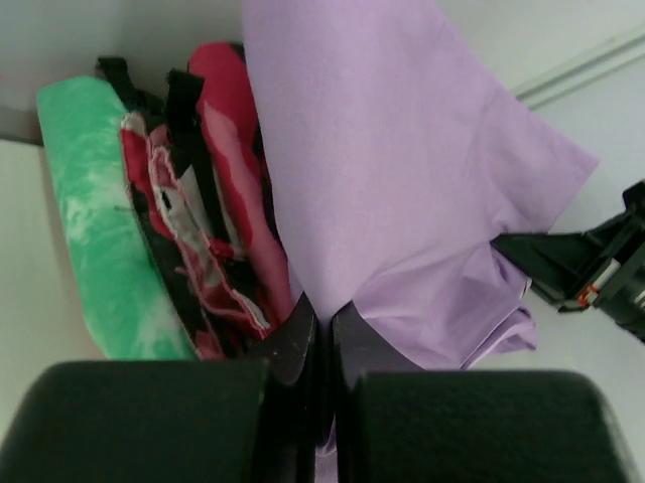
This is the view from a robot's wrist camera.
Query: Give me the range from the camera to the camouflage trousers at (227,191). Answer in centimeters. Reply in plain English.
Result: The camera sees the camouflage trousers at (227,191) at a depth of 18.7 cm.
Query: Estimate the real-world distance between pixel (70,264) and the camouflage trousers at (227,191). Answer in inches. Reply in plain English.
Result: Measured in 3D, the distance from pixel (70,264) to the camouflage trousers at (227,191) is 4.4 in.
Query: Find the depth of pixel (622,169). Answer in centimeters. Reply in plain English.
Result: In this image, the depth of pixel (622,169) is roughly 45.1 cm.
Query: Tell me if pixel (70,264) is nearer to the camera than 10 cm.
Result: no
